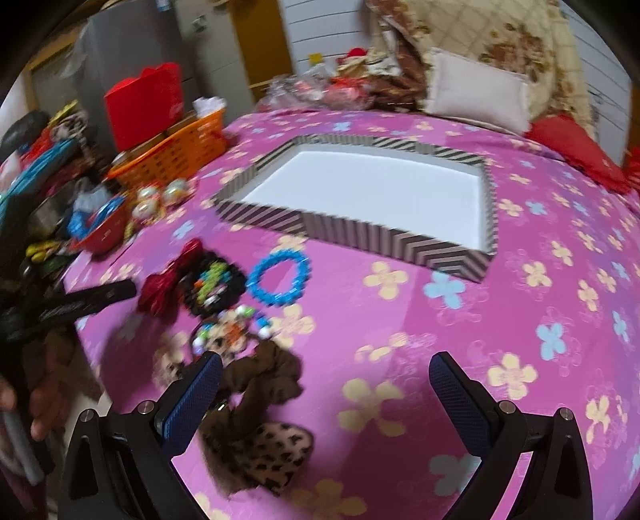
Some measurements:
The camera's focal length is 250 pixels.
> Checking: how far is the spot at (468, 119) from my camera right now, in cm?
Along the camera's viewing axis, the spot at (468, 119) is 60 cm out.
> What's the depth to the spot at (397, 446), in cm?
The distance from the camera to the spot at (397, 446) is 13 cm.
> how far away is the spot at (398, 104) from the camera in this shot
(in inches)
The distance from the camera to the spot at (398, 104) is 27 in.
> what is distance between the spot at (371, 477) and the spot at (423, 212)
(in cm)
Measured point to point, the spot at (371, 477) and the spot at (423, 212) are 26 cm apart.
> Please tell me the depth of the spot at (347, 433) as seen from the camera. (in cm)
The spot at (347, 433) lies at roughly 14 cm from the camera.
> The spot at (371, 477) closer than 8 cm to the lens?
no
